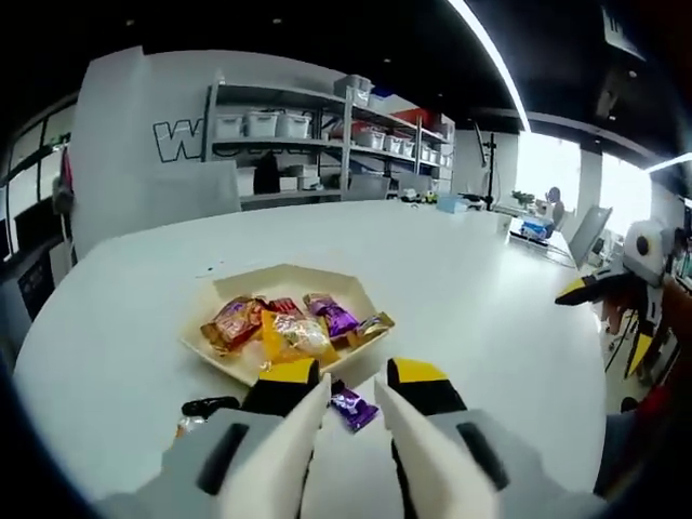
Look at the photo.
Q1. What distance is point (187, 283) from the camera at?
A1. 30.9 centimeters.

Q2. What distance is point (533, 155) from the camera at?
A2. 354.0 centimeters.

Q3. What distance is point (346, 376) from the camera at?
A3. 18.4 centimeters.

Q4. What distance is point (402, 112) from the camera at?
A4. 347.9 centimeters.

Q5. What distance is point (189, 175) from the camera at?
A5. 77.6 centimeters.

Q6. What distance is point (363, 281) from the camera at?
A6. 36.3 centimeters.

